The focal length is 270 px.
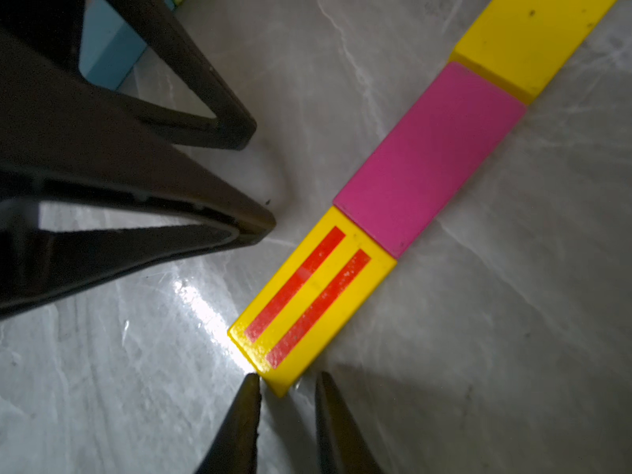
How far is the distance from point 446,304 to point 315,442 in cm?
6.6

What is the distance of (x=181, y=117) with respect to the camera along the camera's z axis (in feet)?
0.33

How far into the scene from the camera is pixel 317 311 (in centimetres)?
8.9

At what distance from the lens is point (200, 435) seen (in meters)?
0.10

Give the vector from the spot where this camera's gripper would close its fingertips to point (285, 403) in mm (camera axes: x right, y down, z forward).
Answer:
(-2, 8, 6)

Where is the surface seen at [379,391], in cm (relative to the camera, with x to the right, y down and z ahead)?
(2.2, 5.1, 9.8)

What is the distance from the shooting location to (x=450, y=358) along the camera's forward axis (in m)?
0.10

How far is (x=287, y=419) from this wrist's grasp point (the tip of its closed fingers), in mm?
15

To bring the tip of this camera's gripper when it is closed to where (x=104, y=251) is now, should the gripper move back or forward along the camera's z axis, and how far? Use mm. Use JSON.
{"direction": "back", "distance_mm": 28}

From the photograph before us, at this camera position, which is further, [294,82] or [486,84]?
[294,82]

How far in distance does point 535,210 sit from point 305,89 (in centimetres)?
9.6

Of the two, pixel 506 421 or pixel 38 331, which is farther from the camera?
pixel 38 331

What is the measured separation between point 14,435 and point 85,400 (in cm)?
4.3

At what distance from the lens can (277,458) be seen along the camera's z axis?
98mm

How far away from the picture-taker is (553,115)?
0.339ft

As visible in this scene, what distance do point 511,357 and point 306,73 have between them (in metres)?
0.13

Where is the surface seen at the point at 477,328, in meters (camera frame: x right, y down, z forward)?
(0.054, 0.029, 0.097)

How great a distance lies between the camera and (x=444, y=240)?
0.10 m

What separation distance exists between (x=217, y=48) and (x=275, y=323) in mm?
124

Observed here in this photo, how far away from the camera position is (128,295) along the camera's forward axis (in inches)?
4.50

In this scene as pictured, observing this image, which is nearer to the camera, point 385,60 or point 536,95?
point 536,95

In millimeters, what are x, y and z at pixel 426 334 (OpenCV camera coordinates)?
(38, 32, 99)

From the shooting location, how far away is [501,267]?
3.89 inches

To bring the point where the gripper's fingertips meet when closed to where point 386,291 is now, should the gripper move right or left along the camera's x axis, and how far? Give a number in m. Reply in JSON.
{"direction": "right", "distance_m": 0.035}

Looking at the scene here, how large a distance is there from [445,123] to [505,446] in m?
0.10
